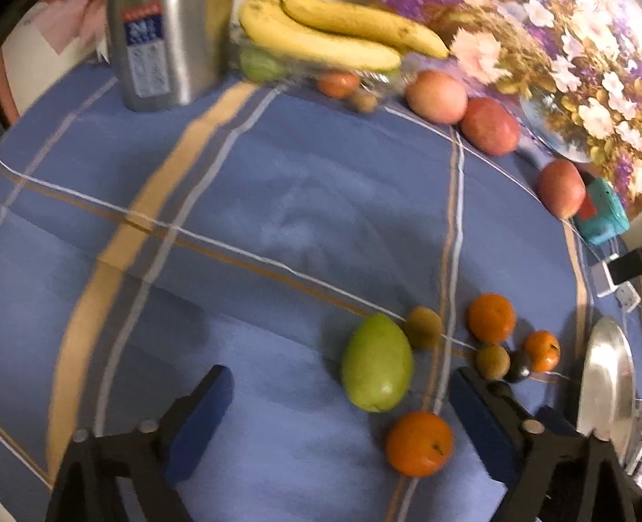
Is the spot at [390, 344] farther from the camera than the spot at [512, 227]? no
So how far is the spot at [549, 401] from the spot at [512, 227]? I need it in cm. 18 cm
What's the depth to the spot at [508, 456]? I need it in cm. 5 cm
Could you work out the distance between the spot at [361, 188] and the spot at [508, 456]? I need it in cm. 19 cm
